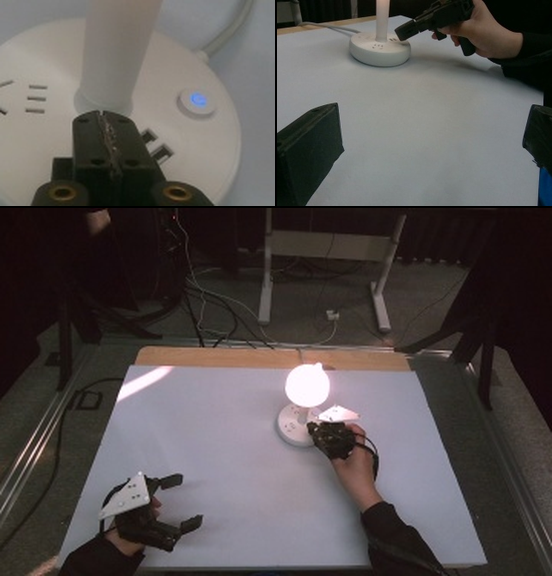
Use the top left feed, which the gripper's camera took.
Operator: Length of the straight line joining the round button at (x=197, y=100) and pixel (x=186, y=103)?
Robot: 0.2 in
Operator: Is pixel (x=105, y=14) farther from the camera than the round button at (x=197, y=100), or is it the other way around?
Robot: the round button at (x=197, y=100)
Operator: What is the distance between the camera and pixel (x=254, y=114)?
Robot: 7.8 in
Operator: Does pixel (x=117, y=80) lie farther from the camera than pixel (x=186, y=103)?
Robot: nope
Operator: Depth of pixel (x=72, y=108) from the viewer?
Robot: 5.3 in
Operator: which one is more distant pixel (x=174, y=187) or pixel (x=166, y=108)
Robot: pixel (x=166, y=108)
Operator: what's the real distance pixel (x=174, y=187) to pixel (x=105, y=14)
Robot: 2.1 in
